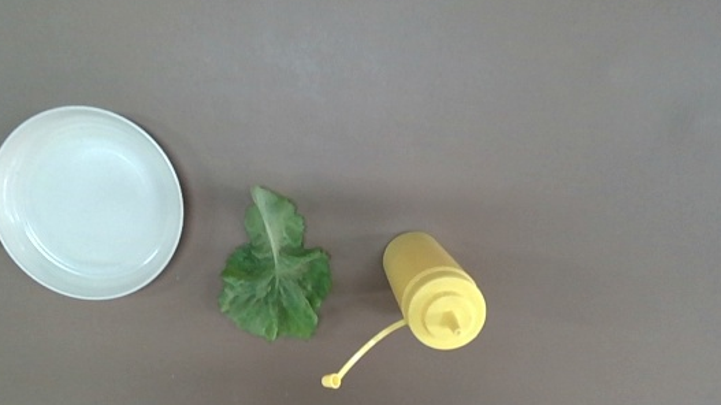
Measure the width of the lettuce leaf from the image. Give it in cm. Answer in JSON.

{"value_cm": 11.0}

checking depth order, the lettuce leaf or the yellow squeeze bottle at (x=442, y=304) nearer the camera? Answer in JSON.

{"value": "yellow squeeze bottle"}

